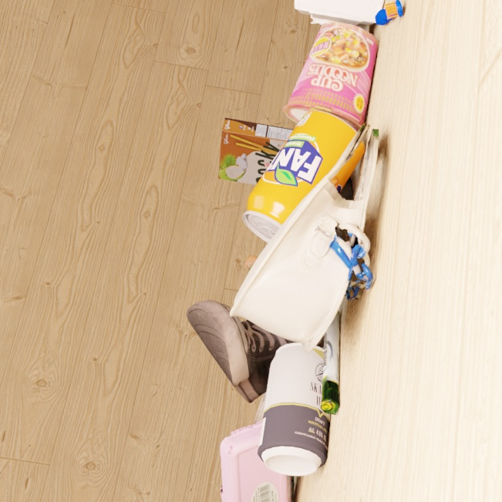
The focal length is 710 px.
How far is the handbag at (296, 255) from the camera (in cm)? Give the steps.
Edges: (376, 130), (232, 316)
Physical span across the line of sight ≈ 20.6 cm
Span in pixels = √((376 - 232)² + (316 - 130)²) = 235 px
Depth = focal length · physical span / span in pixels = 710 · 20.6 / 235 = 62.2 cm
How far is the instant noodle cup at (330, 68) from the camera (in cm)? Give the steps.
Edges: (341, 22), (325, 111)
Physical span across the line of sight ≈ 10.4 cm
Span in pixels = √((341 - 325)² + (111 - 22)²) = 90 px
Depth = focal length · physical span / span in pixels = 710 · 10.4 / 90 = 82.0 cm
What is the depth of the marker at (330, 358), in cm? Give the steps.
Edges: (333, 319), (333, 414)
Physical span across the line of sight ≈ 9.3 cm
Span in pixels = 414 - 319 = 95 px
Depth = focal length · physical span / span in pixels = 710 · 9.3 / 95 = 69.5 cm
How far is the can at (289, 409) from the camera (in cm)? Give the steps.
Edges: (300, 343), (282, 474)
Physical span across the line of sight ≈ 12.9 cm
Span in pixels = √((300 - 282)² + (474 - 343)²) = 132 px
Depth = focal length · physical span / span in pixels = 710 · 12.9 / 132 = 69.4 cm
